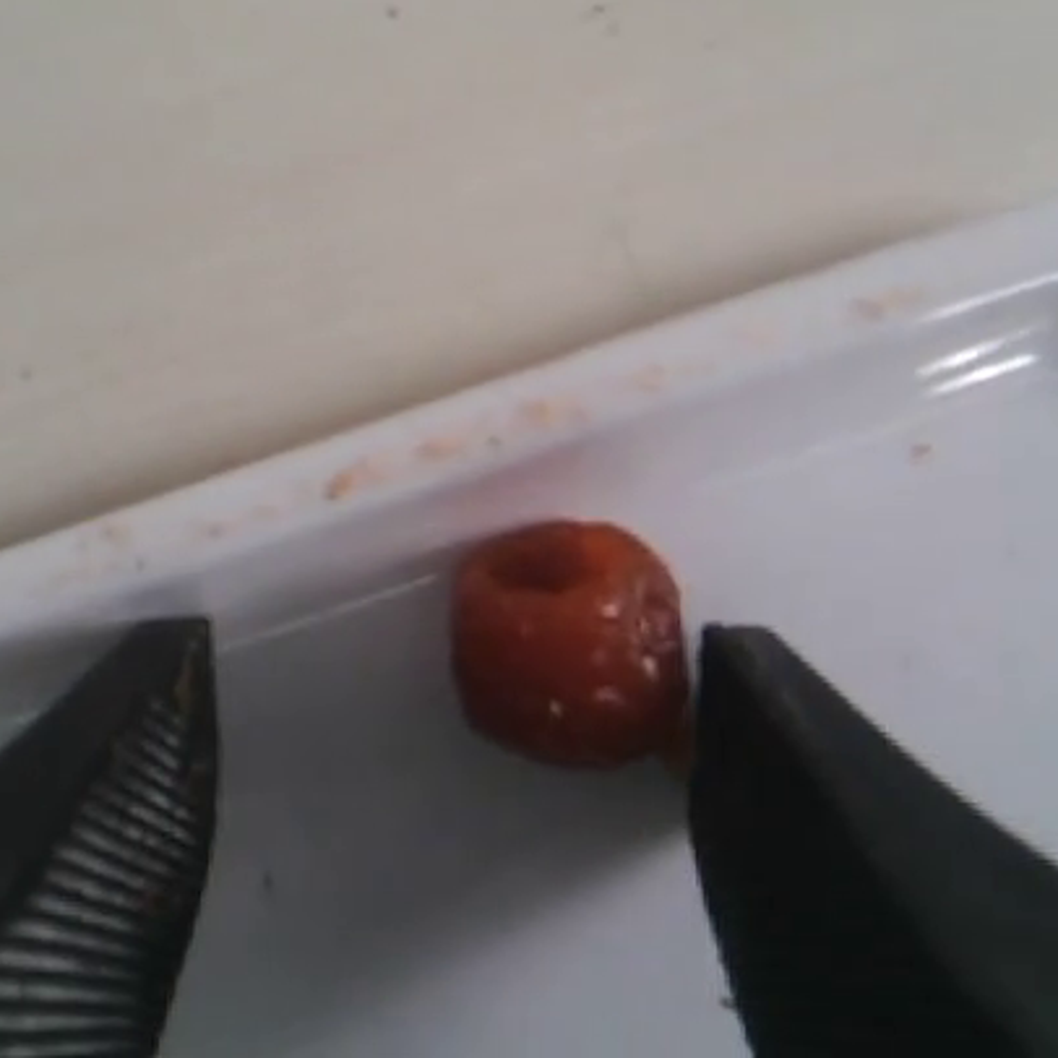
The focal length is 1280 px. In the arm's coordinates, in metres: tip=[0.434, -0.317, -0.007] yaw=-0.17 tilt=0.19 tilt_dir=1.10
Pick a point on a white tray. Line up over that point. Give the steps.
White tray: at (981, 457)
Where the gripper would land: (470, 715)
Gap right in the image: about 0.052 m
Gap up in the image: about 0.021 m
Image right, in the arm's axes = (cos(yaw), sin(yaw)) = (cos(-0.17), sin(-0.17)) = (0.986, -0.169)
Image up, in the arm's axes = (-sin(yaw), cos(yaw)) = (0.169, 0.986)
Move = gap right * image right + gap up * image up = 0.052 * (0.986, -0.169) + 0.021 * (0.169, 0.986) = (0.055, 0.012) m
Goal = tip + move = (0.434, -0.317) + (0.055, 0.012) = (0.489, -0.305) m
Distance to move = sqrt(0.055^2 + 0.012^2) = 0.056 m
Lined up already (within 0.02 m)? 0.056 >= 0.02, so no
